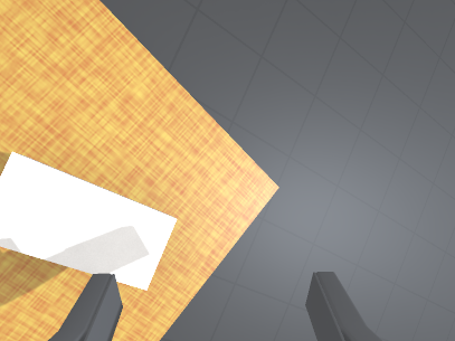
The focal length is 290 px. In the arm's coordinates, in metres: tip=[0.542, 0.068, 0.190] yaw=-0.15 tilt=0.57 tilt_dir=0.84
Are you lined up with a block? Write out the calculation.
Block: pixel (74, 223)
Going straight down, the gripper lands at: (171, 245)
Gap right in the picture ≈ -0.061 m
Gap up in the picture ≈ 0.023 m
Picture right, in the arm's axes = (cos(yaw), sin(yaw)) = (cos(-0.15), sin(-0.15)) = (0.989, -0.149)
Picture up, in the arm's axes = (-sin(yaw), cos(yaw)) = (0.149, 0.989)
Move = gap right × picture right + gap up × picture up = -0.061 × (0.989, -0.149) + 0.023 × (0.149, 0.989) = (-0.057, 0.032) m
Target = tip + move = (0.542, 0.068) + (-0.057, 0.032) = (0.485, 0.100) m
Distance to move = √((-0.057)² + 0.032²) = 0.065 m
Lined up (within 0.02 m)? 0.065 ≥ 0.02, so no
